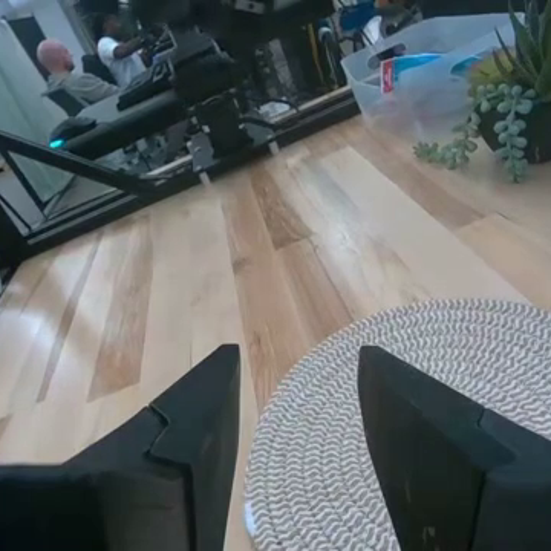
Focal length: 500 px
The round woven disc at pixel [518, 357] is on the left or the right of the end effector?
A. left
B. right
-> B
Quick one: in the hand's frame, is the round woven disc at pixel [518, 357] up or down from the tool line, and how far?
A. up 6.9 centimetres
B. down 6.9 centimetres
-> B
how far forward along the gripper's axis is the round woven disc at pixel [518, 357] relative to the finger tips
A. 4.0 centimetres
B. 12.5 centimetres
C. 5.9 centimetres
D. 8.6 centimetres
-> B
